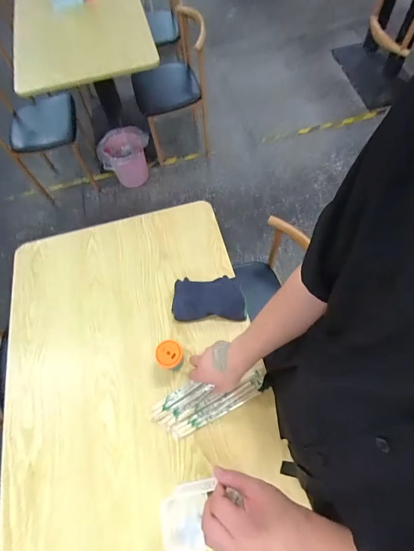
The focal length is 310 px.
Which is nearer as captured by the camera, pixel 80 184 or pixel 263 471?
pixel 263 471

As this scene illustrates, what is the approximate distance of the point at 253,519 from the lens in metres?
0.39

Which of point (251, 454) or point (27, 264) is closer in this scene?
point (251, 454)

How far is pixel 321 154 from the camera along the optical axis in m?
1.79

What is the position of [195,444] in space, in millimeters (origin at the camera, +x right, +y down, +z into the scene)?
(-23, 348, 639)

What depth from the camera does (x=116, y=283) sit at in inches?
32.46

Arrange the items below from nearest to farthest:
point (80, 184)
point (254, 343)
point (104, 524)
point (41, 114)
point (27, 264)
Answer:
1. point (254, 343)
2. point (104, 524)
3. point (27, 264)
4. point (41, 114)
5. point (80, 184)

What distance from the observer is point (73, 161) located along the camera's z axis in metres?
1.71

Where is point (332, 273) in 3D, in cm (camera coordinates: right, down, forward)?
(13.8, -0.2, 34.2)

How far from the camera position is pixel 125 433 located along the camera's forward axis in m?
0.66

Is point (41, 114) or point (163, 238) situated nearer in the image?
point (163, 238)

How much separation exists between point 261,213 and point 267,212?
3.8 centimetres

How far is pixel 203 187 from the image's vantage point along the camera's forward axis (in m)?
1.77

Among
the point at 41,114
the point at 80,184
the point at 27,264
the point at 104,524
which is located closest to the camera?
the point at 104,524

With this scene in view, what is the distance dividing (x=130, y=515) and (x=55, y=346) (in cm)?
38.3

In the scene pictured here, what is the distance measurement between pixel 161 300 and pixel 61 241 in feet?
1.12

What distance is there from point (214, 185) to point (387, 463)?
163.7 centimetres

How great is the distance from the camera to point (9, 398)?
71.7cm

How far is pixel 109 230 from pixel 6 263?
43.75 inches

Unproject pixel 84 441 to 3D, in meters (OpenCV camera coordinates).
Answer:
(-0.254, 0.345, 0.645)

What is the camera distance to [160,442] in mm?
642

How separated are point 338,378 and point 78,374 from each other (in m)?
0.59

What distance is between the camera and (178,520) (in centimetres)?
47.8
